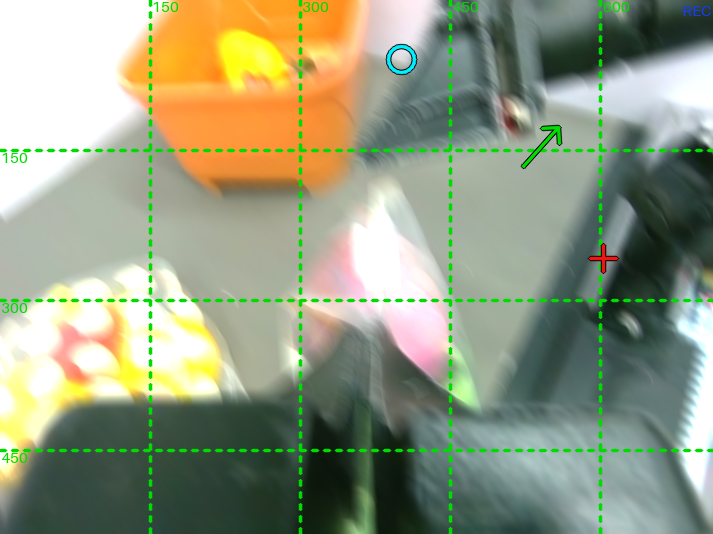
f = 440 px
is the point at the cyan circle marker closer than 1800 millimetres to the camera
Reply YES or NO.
YES.
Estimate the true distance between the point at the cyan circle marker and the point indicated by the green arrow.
317 millimetres.
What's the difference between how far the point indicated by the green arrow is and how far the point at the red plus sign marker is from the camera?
148 millimetres.
